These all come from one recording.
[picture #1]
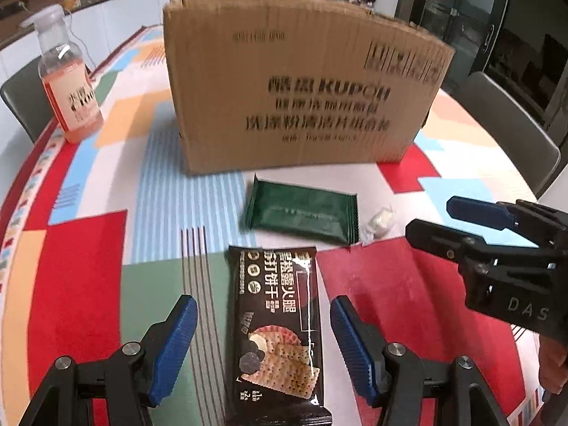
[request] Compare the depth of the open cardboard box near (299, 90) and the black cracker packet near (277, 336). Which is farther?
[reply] The open cardboard box
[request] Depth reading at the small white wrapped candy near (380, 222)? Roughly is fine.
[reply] Around 21 cm
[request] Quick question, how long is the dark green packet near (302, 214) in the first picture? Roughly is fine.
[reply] Around 9 cm
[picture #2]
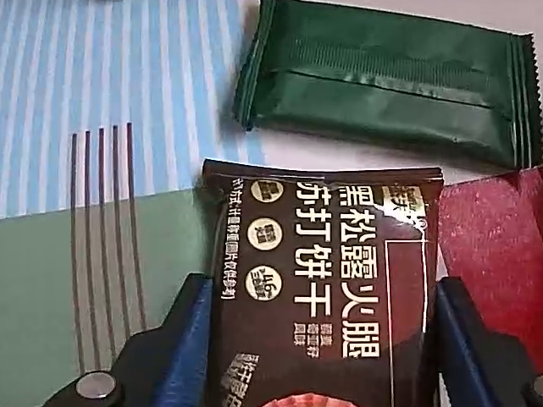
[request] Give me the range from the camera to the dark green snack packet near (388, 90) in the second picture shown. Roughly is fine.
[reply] Around 15 cm
